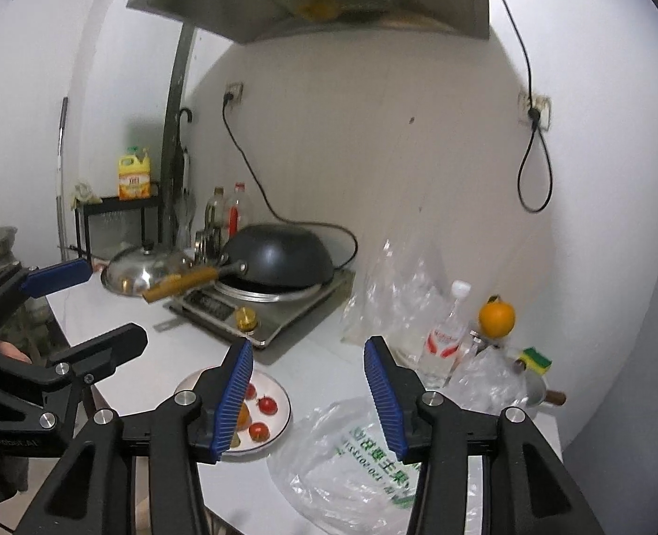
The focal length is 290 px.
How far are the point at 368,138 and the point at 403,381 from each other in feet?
2.54

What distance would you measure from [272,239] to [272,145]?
1.354 feet

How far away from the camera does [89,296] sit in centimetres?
58.3

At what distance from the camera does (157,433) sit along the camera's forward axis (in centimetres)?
5.9

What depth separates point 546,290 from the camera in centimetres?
60.8

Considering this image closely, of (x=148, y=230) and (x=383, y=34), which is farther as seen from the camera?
(x=148, y=230)

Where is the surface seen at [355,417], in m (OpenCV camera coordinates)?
(0.044, 0.230, 0.403)

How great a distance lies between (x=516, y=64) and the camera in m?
0.50

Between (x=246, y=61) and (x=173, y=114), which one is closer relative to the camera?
(x=246, y=61)

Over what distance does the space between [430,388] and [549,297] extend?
455 mm

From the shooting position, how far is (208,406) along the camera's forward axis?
7.5 centimetres

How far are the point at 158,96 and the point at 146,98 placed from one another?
0.203ft

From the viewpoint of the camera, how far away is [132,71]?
82.1 cm

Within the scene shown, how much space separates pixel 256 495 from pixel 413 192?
0.74m

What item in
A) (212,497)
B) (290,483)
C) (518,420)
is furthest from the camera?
(290,483)

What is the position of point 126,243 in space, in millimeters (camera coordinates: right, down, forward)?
(-948, -115, 1117)

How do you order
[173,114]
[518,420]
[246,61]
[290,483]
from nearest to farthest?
[518,420] < [290,483] < [246,61] < [173,114]

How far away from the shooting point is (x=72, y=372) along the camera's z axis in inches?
3.08

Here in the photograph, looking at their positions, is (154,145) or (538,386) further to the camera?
(154,145)

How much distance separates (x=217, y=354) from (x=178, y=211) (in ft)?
2.76

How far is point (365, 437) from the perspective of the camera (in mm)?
386

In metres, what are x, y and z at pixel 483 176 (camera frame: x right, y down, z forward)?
(0.395, -0.229, 0.635)

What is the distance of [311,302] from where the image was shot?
0.62m
